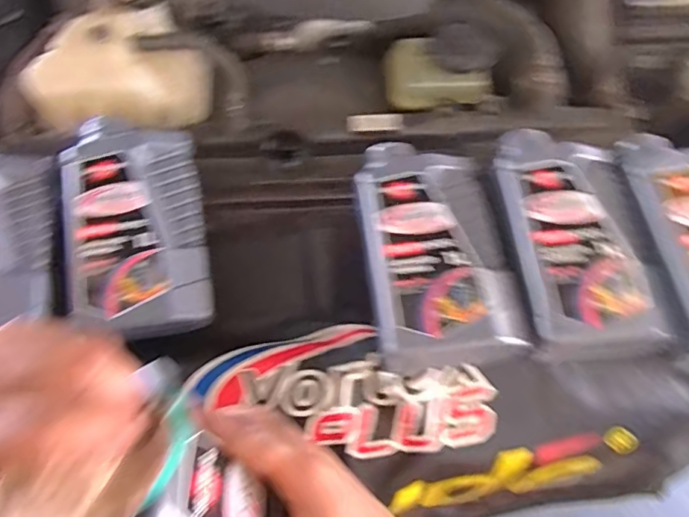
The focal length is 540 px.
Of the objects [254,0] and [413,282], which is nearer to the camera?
[413,282]

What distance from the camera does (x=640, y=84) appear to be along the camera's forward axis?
76.2cm

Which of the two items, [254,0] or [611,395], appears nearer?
[611,395]

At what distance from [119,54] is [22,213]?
210mm

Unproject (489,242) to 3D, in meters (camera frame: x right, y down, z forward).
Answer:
(0.132, -0.015, 0.500)

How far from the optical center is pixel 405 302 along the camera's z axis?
0.455m

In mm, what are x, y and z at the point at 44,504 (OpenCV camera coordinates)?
(-119, 98, 210)

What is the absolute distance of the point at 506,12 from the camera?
61.6 centimetres

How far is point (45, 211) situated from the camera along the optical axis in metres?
0.495

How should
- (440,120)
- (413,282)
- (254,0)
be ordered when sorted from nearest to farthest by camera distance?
(413,282) < (440,120) < (254,0)

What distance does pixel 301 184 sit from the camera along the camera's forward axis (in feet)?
1.858

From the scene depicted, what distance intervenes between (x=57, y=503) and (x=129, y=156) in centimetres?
36.6

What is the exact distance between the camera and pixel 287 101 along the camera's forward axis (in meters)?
0.609

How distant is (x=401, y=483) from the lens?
50.4 cm

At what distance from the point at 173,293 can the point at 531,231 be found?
0.321 m

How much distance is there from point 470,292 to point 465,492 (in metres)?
0.228

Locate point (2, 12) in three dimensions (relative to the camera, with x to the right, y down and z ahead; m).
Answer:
(-0.462, -0.332, 0.710)

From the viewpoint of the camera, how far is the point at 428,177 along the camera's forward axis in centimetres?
50.6

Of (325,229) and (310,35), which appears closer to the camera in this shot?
(325,229)

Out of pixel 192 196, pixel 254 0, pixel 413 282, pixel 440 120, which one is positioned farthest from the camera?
pixel 254 0

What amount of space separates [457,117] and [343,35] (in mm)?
194

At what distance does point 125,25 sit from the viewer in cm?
58.6

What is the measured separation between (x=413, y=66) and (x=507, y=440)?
0.404 metres
